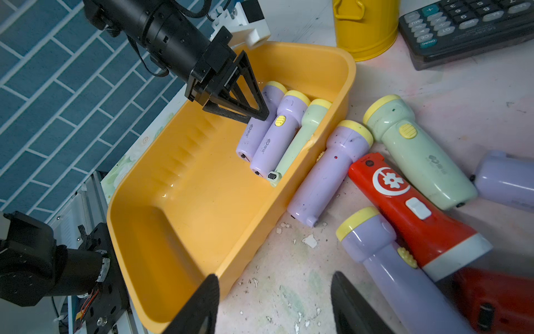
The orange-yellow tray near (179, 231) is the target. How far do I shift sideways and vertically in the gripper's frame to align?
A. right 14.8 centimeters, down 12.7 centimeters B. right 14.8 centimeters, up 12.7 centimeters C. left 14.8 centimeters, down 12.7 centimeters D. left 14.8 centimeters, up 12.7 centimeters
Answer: C. left 14.8 centimeters, down 12.7 centimeters
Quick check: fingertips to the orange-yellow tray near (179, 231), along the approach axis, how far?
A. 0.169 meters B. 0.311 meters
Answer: A. 0.169 meters
